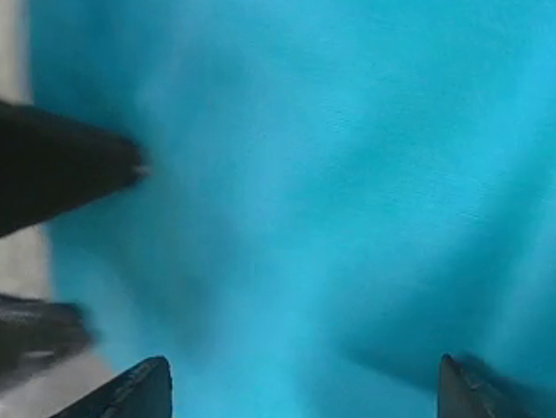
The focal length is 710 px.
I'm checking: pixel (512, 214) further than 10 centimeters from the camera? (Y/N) Y
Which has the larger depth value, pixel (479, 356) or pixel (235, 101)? pixel (235, 101)
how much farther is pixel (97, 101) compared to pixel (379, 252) approx. 9 centimeters
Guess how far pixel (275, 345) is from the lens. approx. 19 centimeters
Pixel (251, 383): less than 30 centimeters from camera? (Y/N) Y
